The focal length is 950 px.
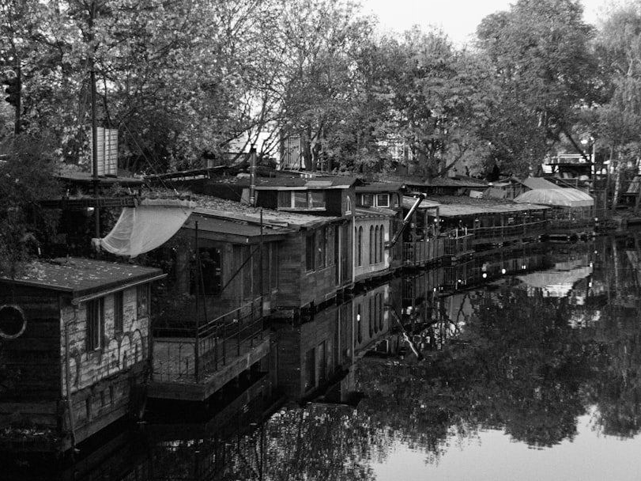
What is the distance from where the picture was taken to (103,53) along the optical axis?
30.4 metres

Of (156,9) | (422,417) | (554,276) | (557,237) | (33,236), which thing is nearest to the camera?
(33,236)

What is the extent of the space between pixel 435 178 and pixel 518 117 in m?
12.0

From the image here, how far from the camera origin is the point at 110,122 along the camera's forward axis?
98.4ft

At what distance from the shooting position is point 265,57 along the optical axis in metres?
49.6

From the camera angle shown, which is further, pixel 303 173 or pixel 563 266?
pixel 563 266

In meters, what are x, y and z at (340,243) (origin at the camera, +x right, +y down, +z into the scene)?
(0.80, 0.11, 38.41)

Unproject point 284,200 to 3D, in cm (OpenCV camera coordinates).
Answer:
(-142, -156, 3728)

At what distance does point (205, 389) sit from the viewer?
19.2 m

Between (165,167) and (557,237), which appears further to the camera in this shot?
(557,237)

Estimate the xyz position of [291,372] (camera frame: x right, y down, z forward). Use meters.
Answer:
(-0.78, 3.53, 25.47)

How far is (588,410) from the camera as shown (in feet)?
75.3

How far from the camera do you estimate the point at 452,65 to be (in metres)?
63.5

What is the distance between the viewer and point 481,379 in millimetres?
25884

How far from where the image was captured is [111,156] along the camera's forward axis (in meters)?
25.6

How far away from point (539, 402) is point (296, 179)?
1707cm

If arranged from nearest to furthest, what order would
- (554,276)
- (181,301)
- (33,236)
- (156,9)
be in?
1. (33,236)
2. (181,301)
3. (156,9)
4. (554,276)

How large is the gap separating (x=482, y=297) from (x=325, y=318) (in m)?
11.1

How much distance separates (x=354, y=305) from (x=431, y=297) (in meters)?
5.92

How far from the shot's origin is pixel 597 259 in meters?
59.7

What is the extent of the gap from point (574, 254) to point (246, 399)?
1807 inches

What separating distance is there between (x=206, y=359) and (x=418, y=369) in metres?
7.90

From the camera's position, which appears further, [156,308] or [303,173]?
[303,173]
